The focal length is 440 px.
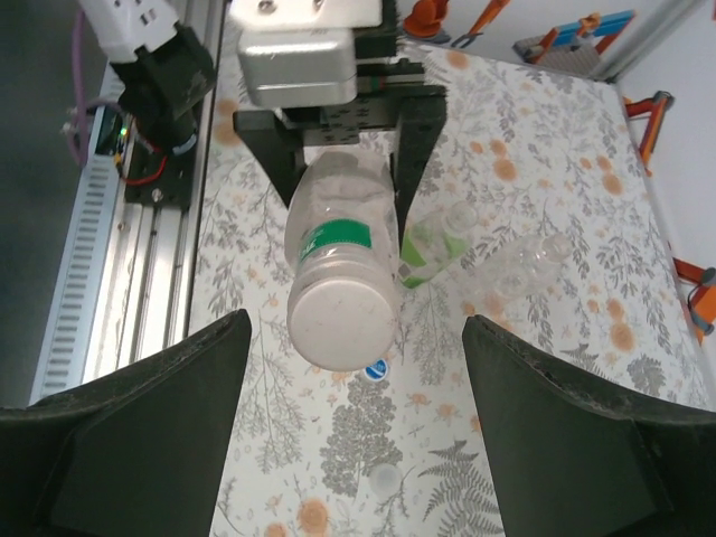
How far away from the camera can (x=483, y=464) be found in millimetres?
499

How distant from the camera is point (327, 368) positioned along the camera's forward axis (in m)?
0.161

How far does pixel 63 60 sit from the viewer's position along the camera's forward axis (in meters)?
0.544

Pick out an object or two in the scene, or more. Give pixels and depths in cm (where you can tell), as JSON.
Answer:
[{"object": "green bottle", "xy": [432, 241], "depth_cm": 44.6}, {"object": "blue cap", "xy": [377, 370]}, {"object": "clear bottle", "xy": [520, 266]}, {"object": "labelled bottle", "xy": [336, 241], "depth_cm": 17.2}]

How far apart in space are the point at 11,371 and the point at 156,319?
0.436ft

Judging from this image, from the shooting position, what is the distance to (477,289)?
58.2 centimetres

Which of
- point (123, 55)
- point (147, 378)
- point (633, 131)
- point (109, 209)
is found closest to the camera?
point (147, 378)

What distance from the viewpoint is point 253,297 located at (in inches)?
19.68

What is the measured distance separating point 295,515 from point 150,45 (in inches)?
18.32

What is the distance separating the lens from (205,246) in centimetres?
50.6

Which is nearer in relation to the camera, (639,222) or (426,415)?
(426,415)

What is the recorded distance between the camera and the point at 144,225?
0.498 meters

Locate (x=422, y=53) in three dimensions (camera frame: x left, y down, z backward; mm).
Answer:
(-102, -352, -720)

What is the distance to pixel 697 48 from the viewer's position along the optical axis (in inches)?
28.29

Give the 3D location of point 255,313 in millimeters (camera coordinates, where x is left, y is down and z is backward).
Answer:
(117, 53, -494)

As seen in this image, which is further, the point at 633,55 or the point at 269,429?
the point at 633,55

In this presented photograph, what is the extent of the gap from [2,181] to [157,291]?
20.6cm

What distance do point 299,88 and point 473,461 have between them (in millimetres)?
466
